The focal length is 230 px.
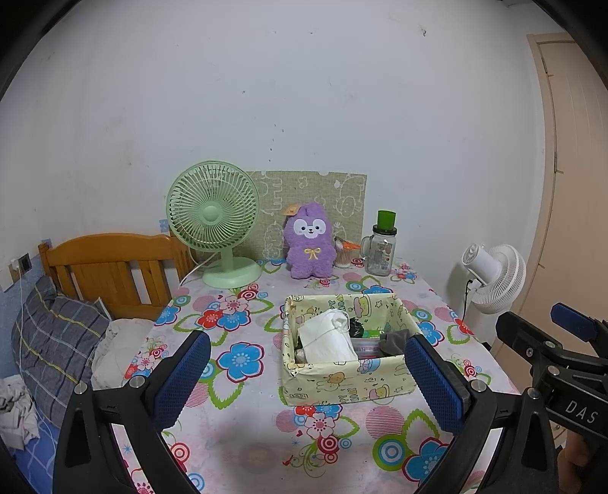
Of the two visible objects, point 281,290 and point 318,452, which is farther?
point 281,290

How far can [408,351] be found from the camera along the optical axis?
0.102 m

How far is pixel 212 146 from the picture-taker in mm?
589

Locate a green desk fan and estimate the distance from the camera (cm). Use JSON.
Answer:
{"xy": [215, 220], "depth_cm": 46.3}

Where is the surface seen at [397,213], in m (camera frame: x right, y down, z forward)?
(0.310, -0.175, 0.737)

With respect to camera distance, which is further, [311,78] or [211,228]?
[311,78]

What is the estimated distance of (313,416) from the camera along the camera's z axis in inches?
10.78

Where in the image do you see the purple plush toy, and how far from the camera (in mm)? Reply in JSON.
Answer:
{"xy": [310, 243], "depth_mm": 626}

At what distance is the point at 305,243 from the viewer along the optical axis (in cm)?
62.6

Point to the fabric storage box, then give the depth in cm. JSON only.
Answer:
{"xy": [343, 375], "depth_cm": 25.0}

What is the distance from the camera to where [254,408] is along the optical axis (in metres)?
0.282

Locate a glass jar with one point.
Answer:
(381, 247)

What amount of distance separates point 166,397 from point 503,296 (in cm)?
90.3

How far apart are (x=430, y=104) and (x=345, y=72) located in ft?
1.021

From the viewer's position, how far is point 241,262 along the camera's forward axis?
67.4 cm

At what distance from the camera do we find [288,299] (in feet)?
1.204

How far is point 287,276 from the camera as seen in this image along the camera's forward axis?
0.652 meters

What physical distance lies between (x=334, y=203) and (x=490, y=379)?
2.066 ft

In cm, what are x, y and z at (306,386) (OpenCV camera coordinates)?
(0.1, 14.6, 25.6)

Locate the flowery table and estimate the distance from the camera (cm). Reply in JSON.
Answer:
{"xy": [243, 448], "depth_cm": 22.0}

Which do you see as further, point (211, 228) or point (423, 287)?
point (423, 287)

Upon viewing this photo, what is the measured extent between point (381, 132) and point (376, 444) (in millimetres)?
770
